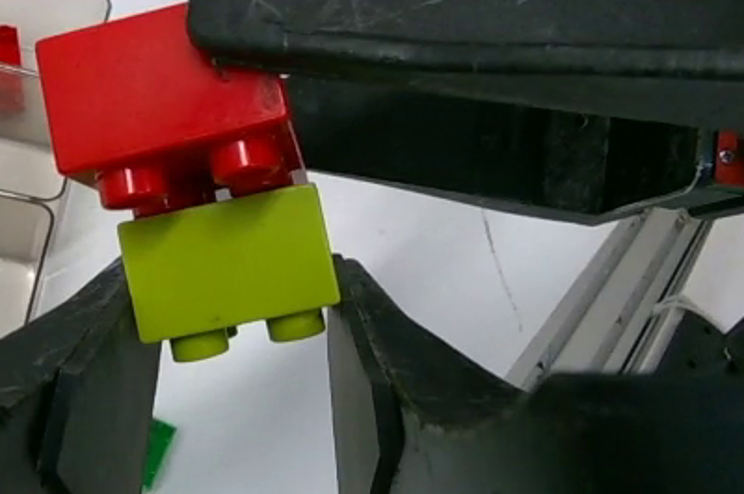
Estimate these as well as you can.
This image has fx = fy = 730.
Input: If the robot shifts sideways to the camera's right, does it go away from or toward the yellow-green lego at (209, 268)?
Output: Away from
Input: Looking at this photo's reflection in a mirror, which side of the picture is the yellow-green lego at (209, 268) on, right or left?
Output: Right
